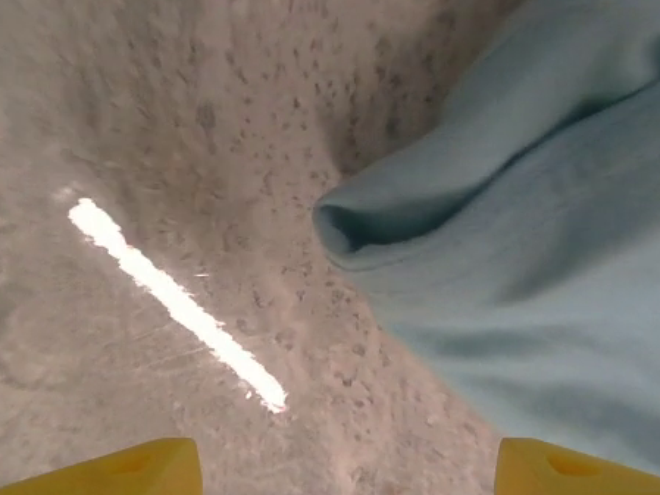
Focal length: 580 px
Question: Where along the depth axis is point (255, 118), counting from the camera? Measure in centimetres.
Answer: Roughly 10.0 centimetres.

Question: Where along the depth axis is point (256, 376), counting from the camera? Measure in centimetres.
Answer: Roughly 13.1 centimetres.

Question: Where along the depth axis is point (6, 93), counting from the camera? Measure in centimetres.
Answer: Roughly 9.2 centimetres.

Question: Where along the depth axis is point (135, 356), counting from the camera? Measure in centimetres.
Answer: Roughly 12.4 centimetres.

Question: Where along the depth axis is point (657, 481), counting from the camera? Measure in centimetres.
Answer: Roughly 7.2 centimetres.

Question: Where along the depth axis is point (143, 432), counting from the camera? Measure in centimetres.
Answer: Roughly 13.6 centimetres.

